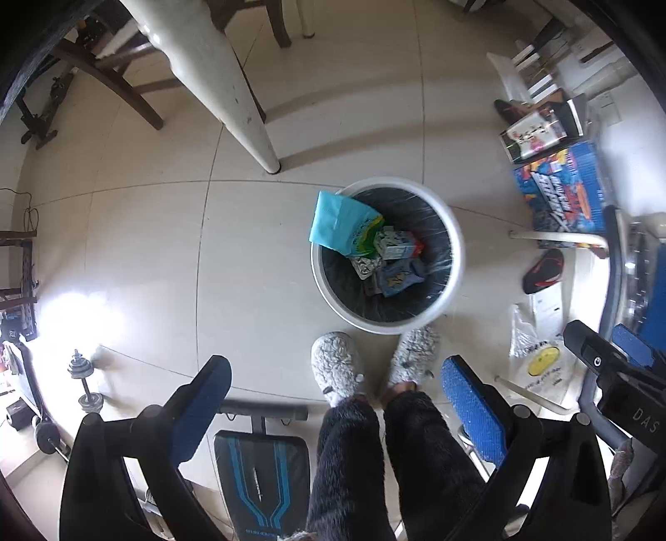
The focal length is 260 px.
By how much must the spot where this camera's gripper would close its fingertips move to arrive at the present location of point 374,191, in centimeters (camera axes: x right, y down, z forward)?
(6.6, -18.6, 26.8)

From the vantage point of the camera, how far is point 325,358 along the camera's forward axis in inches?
23.94

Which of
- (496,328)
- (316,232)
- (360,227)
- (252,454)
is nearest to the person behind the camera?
(316,232)

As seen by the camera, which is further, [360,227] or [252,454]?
[252,454]

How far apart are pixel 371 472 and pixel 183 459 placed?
43.4 centimetres

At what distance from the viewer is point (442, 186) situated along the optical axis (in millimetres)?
641

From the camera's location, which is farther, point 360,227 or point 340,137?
point 340,137

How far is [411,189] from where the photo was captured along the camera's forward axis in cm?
38.2

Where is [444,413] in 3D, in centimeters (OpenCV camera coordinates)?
(36.2, 42.9, 70.5)

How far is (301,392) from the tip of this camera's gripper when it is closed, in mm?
631

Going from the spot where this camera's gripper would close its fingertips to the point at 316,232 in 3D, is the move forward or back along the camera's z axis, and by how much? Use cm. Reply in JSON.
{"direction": "forward", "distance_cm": 23.5}

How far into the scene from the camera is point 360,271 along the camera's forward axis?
0.517 meters

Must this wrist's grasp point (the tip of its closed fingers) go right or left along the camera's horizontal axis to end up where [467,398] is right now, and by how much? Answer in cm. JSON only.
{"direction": "right", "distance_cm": 5.5}

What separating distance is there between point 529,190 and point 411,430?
77.8 centimetres

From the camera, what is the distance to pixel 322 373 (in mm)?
617

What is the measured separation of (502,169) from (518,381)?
0.693m

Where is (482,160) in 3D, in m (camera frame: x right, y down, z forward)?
(0.463, -0.385, 0.632)

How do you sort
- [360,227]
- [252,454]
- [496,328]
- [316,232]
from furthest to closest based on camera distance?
[496,328] > [252,454] > [360,227] > [316,232]

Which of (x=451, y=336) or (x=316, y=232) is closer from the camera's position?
(x=316, y=232)

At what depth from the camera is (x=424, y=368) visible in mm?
606

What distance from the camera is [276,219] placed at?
64.4 centimetres

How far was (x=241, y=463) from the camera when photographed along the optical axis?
22.97 inches

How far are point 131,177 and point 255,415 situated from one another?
895 mm

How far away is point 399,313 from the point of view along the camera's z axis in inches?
17.41

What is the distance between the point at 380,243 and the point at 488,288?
436 millimetres

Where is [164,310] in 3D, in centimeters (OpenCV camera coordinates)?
(-52.8, 8.5, 66.1)

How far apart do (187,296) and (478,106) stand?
1128 mm
